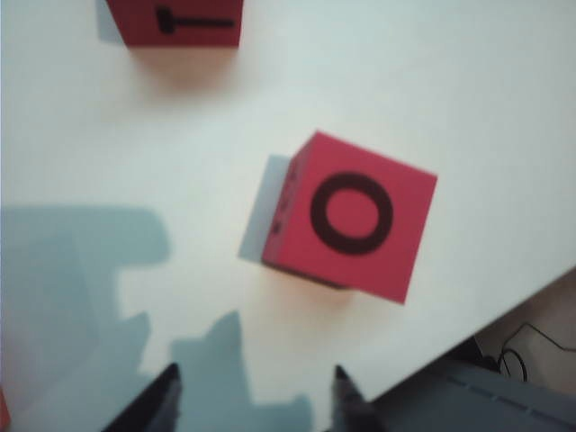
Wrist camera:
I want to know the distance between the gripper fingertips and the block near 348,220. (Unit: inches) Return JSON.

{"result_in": 2.7}

